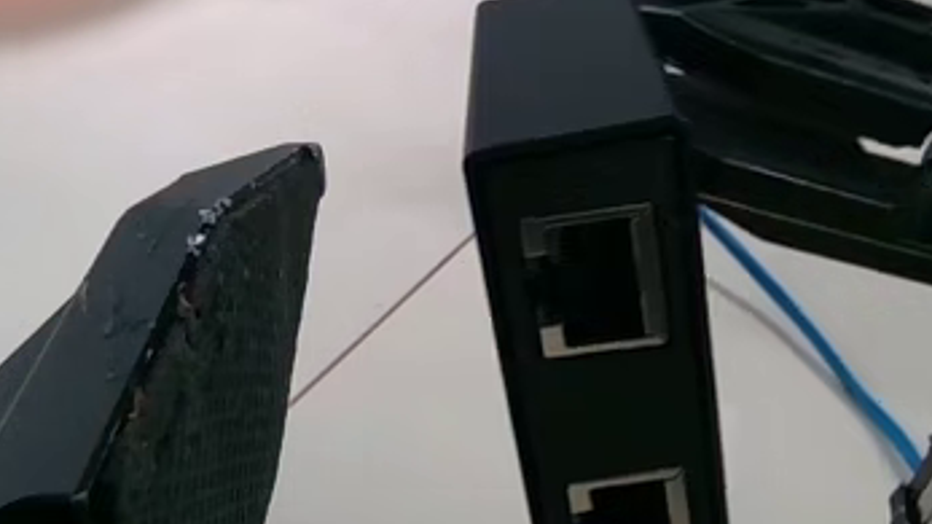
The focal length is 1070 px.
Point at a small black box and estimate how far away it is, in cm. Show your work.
Location: (589, 347)
Opposite edges: (495, 331), (705, 297)
Span in the image = √((705 − 495)² + (331 − 297)²) = 213 px
Physical span ≈ 1.9 cm
Depth = focal length × physical span ÷ span in the image = 1070 × 1.9 ÷ 213 = 9.5 cm
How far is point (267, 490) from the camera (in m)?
0.08
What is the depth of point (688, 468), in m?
0.10
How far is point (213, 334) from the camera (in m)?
0.07
